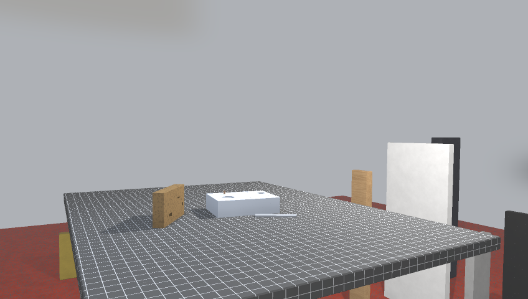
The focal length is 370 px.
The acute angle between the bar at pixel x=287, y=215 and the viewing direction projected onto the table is 89°.
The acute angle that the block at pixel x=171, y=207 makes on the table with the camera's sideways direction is 85°.
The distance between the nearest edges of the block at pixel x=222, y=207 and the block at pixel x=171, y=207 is 7.5 centimetres.
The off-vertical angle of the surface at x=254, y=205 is 0°.
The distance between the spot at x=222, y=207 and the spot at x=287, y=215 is 18.0 centimetres.
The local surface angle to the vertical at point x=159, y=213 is 0°.
